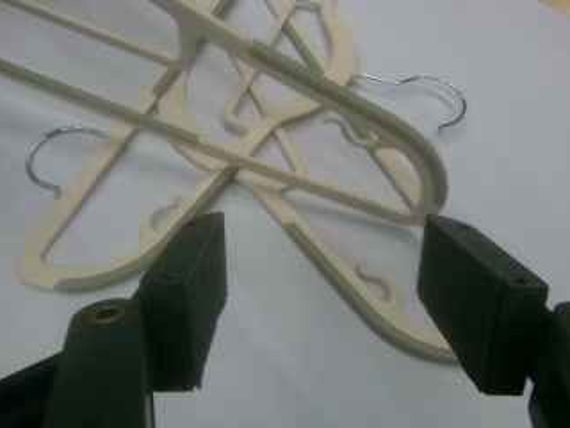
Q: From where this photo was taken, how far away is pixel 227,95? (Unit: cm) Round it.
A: Depth: 27 cm.
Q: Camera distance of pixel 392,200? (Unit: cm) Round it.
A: The depth is 24 cm.
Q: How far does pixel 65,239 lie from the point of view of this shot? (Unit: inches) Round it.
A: The camera is 8 in from pixel 65,239.
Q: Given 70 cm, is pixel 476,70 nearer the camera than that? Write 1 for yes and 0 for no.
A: 1
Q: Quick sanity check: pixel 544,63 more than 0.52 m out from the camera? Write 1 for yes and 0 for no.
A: 0
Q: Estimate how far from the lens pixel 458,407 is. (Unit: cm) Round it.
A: Looks like 18 cm.
